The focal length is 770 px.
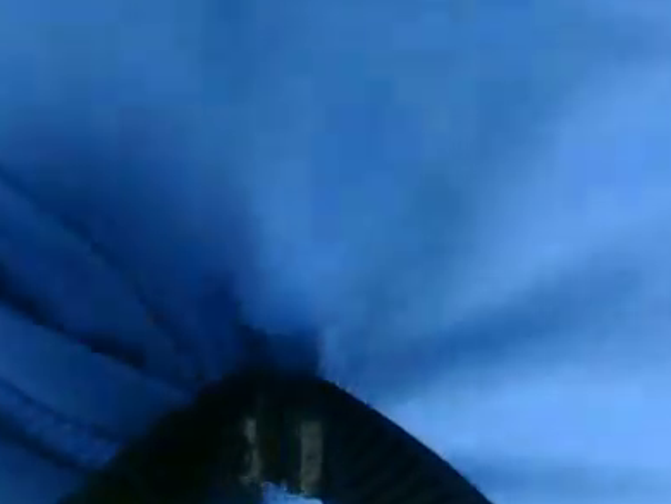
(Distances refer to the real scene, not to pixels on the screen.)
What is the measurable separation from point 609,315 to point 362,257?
0.043m

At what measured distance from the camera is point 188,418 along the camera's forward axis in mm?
121

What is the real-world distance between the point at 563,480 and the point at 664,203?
57 millimetres

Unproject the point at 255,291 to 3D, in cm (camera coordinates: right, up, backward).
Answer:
(-1.3, -0.7, -12.8)

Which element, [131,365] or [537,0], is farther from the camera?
[131,365]

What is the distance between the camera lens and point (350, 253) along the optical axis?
0.411 ft

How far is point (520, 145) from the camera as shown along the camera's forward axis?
0.116 metres

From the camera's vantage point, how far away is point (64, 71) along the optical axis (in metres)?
0.110

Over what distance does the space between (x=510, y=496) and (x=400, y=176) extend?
0.069 metres

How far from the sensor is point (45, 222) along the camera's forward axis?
12.2cm

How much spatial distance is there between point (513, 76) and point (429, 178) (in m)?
0.019

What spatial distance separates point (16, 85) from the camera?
111 millimetres

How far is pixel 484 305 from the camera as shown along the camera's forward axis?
0.129 metres

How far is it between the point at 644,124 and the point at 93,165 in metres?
0.082

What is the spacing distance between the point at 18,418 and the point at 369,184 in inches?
2.84

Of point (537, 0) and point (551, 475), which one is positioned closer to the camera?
point (537, 0)

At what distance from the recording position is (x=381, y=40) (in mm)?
108

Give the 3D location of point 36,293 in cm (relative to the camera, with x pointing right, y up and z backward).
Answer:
(-4.9, -0.7, -12.6)

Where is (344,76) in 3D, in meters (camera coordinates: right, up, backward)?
(0.001, 0.025, -0.111)

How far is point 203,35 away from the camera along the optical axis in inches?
4.23
